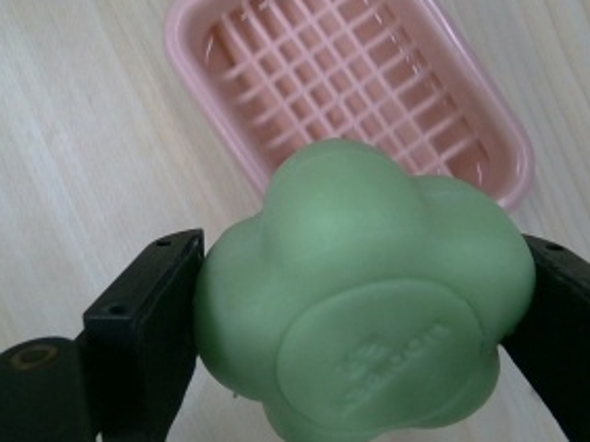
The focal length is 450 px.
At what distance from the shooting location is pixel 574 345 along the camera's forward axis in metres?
0.071

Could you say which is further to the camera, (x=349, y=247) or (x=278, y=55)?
(x=278, y=55)

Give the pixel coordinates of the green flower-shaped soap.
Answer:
(365, 311)

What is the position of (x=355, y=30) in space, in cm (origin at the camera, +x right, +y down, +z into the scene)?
(2.2, -7.0, 16.6)

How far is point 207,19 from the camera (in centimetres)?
15.3

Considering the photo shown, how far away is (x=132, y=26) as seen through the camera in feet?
0.594

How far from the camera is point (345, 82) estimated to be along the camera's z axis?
16.7cm

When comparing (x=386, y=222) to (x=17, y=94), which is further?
(x=17, y=94)

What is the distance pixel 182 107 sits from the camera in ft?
0.592

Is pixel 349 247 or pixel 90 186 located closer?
pixel 349 247

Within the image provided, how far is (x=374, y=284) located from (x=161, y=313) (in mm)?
33

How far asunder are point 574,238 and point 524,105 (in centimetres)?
5.8

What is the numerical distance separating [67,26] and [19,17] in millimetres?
19

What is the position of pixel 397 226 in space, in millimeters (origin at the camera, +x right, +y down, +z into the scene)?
(15, 1, 65)

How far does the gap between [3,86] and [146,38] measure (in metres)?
0.060

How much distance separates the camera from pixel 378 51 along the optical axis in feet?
0.547

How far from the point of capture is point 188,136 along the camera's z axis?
0.180 metres

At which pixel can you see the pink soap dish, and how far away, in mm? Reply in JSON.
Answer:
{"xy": [349, 84], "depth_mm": 167}

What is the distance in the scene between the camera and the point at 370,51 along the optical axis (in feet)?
0.547
